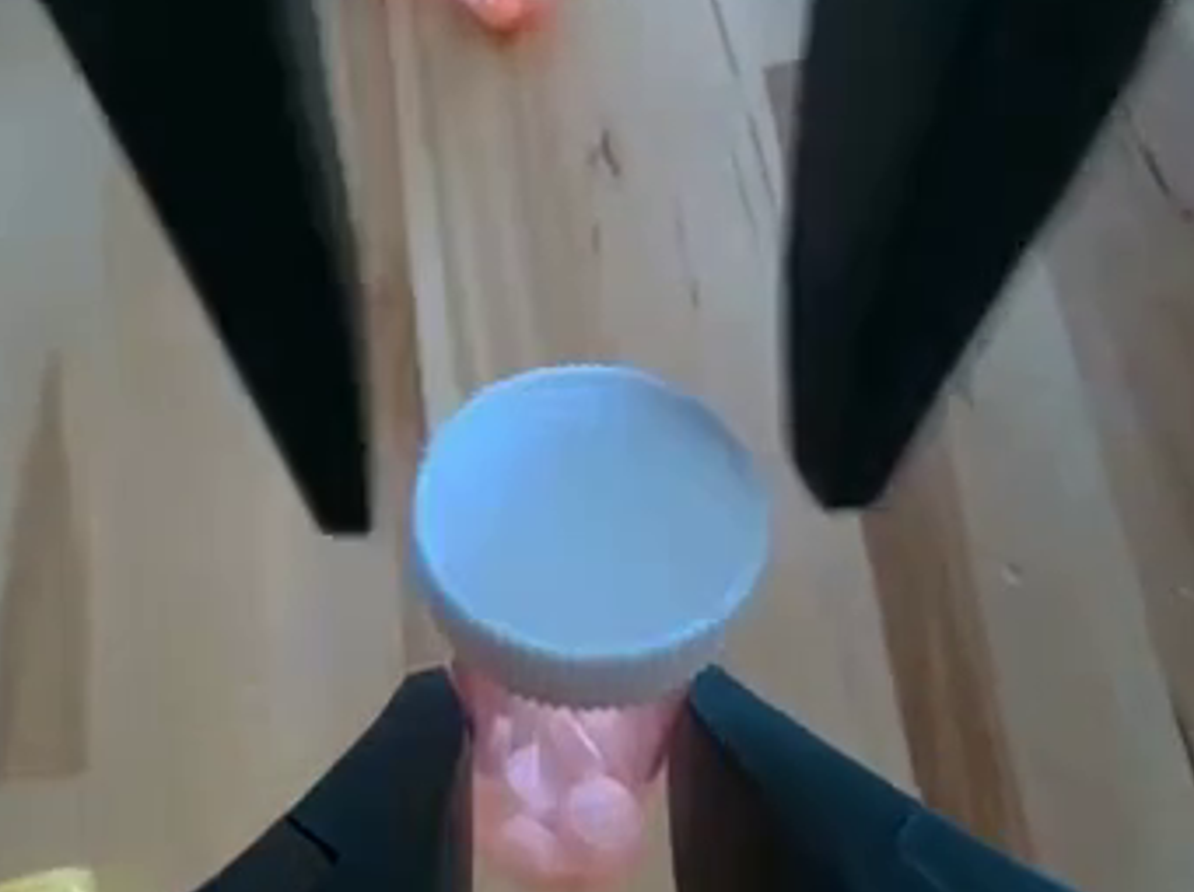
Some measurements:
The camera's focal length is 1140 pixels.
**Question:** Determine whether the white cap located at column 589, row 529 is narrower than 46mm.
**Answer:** yes

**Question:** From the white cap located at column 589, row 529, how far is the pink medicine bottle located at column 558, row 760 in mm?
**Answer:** 28mm

